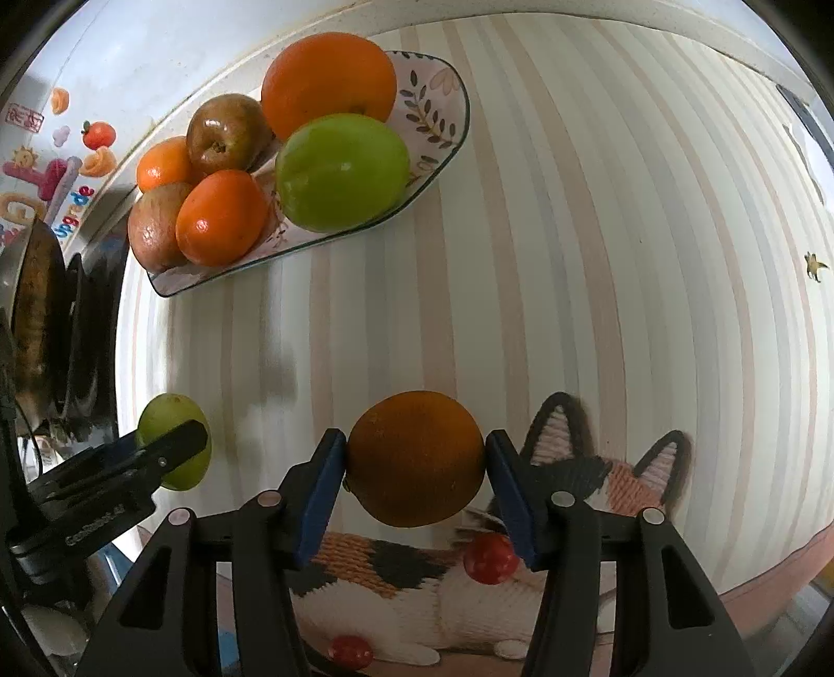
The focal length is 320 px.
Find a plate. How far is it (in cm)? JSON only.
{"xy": [438, 104], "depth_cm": 14.2}
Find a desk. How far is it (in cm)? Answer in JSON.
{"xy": [599, 260], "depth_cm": 13.3}
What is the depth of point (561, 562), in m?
0.050
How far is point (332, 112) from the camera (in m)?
0.112
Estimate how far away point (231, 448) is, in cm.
18.5
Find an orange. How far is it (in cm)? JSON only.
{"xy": [415, 459], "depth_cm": 9.3}
